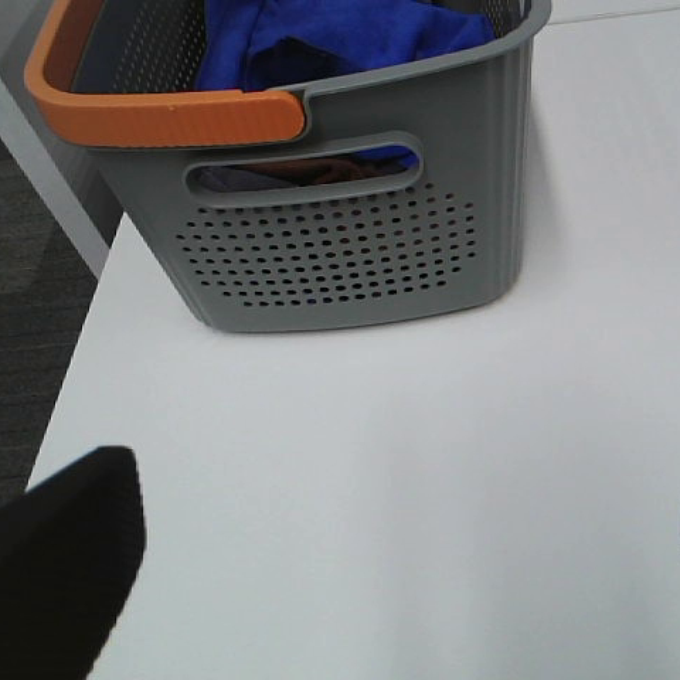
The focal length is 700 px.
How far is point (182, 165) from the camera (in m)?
0.347
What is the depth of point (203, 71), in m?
0.505
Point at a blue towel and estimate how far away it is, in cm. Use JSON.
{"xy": [267, 43], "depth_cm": 45.6}
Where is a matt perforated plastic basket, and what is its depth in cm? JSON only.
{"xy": [418, 241], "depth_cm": 40.4}
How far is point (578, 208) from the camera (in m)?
0.517
